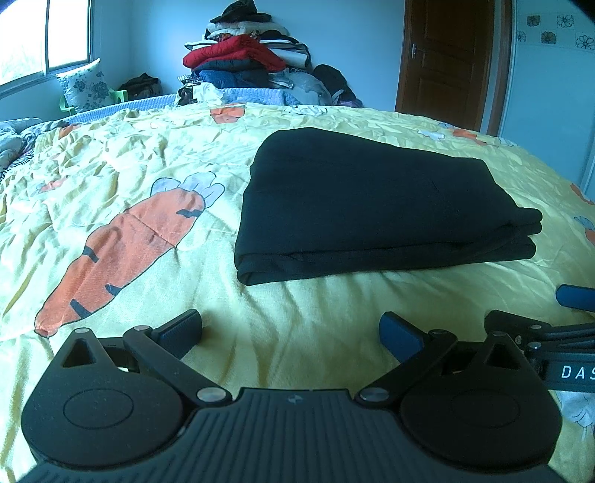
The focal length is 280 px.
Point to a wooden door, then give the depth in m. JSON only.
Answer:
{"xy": [450, 60], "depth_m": 1.750}

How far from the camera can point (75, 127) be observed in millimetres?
573

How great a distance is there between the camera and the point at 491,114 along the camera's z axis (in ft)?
3.793

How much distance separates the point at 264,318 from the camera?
15.0 cm

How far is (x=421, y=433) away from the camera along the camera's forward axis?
0.144ft

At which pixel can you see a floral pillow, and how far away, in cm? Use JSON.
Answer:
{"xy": [87, 87], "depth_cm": 141.2}

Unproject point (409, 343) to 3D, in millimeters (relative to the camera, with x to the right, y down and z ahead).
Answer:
(49, 40, 107)

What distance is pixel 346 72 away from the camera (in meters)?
2.045

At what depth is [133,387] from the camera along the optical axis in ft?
0.182

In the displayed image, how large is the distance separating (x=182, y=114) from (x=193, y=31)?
228.5 cm

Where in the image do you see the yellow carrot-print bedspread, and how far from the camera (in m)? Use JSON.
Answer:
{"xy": [297, 308], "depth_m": 0.157}

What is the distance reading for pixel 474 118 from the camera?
201.6 cm

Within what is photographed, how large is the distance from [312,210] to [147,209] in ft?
0.533

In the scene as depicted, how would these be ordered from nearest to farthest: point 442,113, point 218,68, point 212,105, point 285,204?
point 285,204 → point 212,105 → point 218,68 → point 442,113

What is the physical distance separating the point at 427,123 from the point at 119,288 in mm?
705

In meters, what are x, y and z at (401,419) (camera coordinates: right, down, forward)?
(0.024, 0.038, 0.051)

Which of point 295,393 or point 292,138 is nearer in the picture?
point 295,393

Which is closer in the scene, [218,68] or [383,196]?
[383,196]

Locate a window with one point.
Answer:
[44,33]

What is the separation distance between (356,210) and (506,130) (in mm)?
1557

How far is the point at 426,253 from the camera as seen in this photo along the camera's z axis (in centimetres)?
17.3
